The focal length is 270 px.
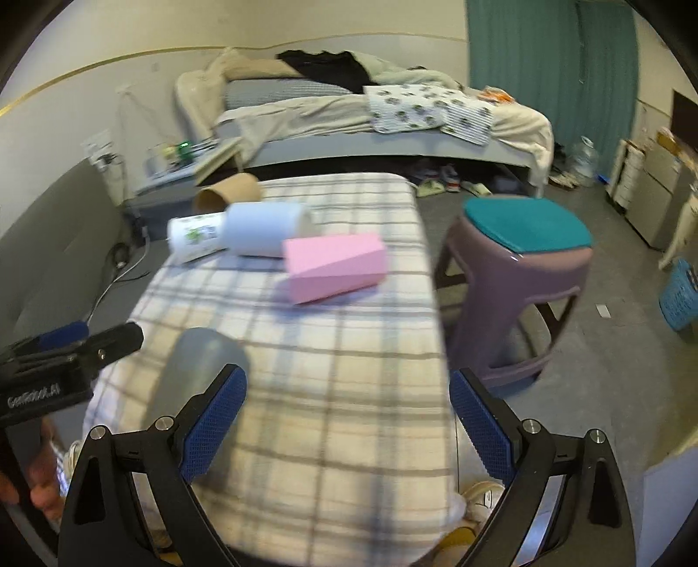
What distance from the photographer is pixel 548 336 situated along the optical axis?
759 millimetres

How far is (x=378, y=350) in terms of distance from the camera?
0.234 metres

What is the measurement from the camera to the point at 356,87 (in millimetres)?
1198

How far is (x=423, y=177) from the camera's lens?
148.9 cm

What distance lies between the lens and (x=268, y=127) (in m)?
1.222

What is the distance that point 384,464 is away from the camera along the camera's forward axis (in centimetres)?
16.4

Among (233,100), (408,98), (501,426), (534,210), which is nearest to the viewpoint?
(501,426)

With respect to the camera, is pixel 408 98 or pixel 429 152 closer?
pixel 408 98

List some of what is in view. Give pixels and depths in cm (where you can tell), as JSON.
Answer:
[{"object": "table", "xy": [349, 384], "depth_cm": 21.3}, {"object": "teal cushion", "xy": [529, 224], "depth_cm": 42.6}, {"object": "grey cup", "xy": [196, 379]}, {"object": "bed", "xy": [371, 117], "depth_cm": 116.2}]

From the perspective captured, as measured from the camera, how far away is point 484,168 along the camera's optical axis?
1.579 m

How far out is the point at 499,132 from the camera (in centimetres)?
108.5

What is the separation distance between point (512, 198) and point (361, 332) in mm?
513

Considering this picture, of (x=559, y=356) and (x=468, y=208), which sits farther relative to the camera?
(x=559, y=356)

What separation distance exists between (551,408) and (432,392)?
2.373 ft

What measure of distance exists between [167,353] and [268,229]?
0.184 metres

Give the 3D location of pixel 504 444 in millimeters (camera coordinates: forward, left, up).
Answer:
(62, -47, -46)

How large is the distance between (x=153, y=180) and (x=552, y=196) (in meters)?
2.472

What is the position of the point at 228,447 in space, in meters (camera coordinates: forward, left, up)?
(0.177, 0.098, -0.125)
